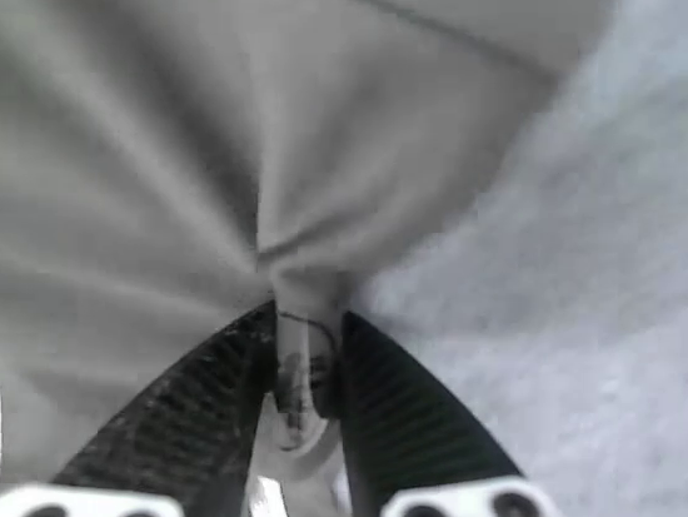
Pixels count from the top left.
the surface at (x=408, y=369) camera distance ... 0.11 meters
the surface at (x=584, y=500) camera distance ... 0.16 meters
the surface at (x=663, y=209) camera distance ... 0.09 meters
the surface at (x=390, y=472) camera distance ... 0.09 meters
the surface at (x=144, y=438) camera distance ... 0.09 meters
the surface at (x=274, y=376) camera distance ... 0.12 meters
